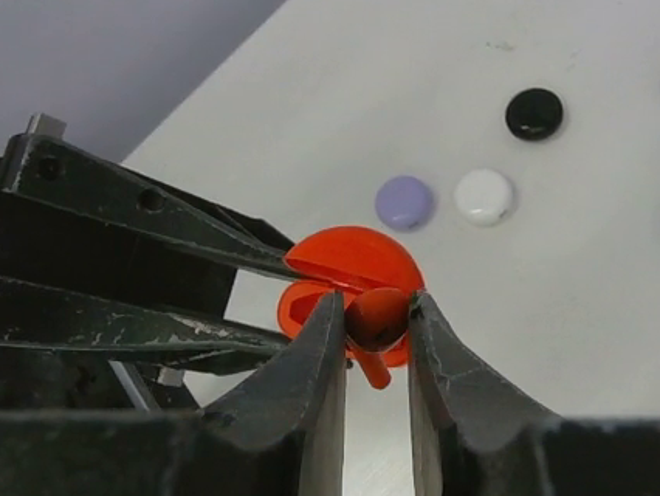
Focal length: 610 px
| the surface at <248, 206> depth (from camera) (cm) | 60.8 |
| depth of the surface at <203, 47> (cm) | 74.3 |
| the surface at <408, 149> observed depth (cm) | 55.6 |
